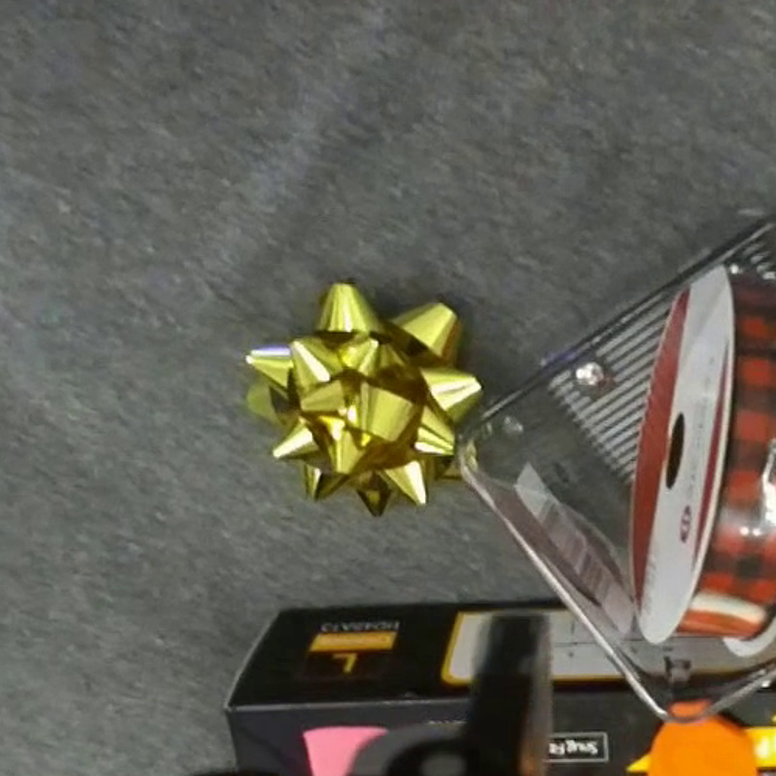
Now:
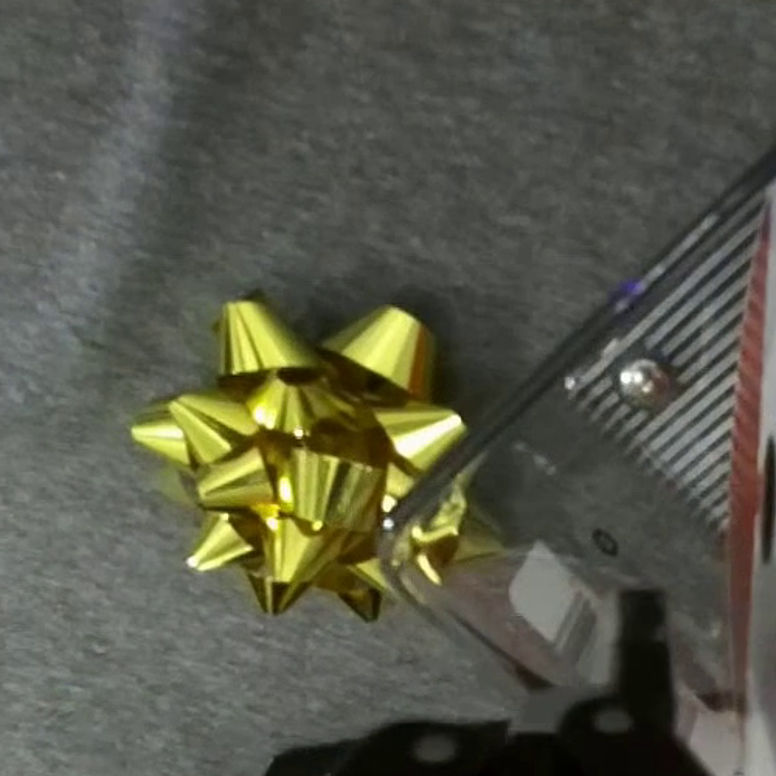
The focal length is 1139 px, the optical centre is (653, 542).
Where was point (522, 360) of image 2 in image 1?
[514, 351]
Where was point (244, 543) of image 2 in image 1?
[313, 444]
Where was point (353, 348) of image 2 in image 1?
[410, 325]
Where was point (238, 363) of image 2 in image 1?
[335, 324]
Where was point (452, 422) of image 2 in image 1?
[467, 383]
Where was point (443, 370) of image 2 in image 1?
[463, 348]
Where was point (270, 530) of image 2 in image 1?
[334, 438]
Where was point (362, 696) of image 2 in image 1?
[353, 574]
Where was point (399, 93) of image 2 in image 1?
[468, 172]
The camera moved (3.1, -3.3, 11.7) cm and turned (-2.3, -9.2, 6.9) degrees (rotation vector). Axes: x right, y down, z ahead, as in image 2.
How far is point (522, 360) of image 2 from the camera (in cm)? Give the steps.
In image 1: (514, 351)
Lens distortion: small
Corrected for the turn = (514, 351) rotated by (2.3, 9.2, -6.9) degrees = (672, 313)
Disparity in x = 672 - 522 = 150 px
Pixels from centre = 672 - 653 = 19 px
Depth = (focal length × move right - pixels from centre × move ahead) / disparity = (1139 × 3.1 - 19 × 11.7) / 150 = (3530.9 - 222.3) / 150 = 3308.6 / 150 = 22.1 cm
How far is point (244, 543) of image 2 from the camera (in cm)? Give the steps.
In image 1: (313, 444)
Lens distortion: small
Corrected for the turn = (313, 444) rotated by (2.3, 9.2, -6.9) degrees = (492, 432)
Disparity in x = 492 - 244 = 248 px
Pixels from centre = 492 - 653 = -161 px
Depth = (focal length × move right - pixels from centre × move ahead) / disparity = (1139 × 3.1 - (-161) × 11.7) / 248 = (3530.9 - (-1883.7)) / 248 = 5414.6 / 248 = 21.8 cm
